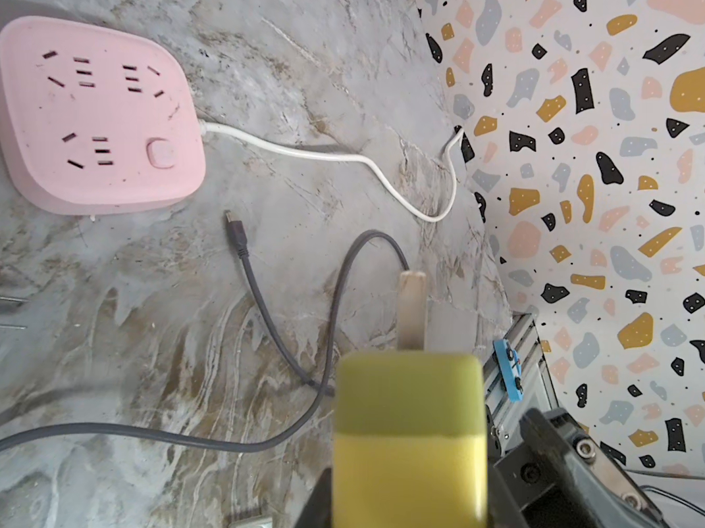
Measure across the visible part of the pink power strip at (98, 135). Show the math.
Actual size ≈ 10.0 cm
Edges: (84, 24), (108, 212)
Size in the image = sqrt((108 - 84)^2 + (212 - 24)^2) = 190 px
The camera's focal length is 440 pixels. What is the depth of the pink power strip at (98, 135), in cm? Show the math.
Depth = focal length * actual size / size in the image = 440 * 10.0 / 190 = 23.2 cm
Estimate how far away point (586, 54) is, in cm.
58.2
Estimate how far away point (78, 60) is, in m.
0.24
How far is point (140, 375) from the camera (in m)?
0.27
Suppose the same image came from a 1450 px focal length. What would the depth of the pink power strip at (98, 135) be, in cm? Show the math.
Depth = focal length * actual size / size in the image = 1450 * 10.0 / 190 = 76.3 cm
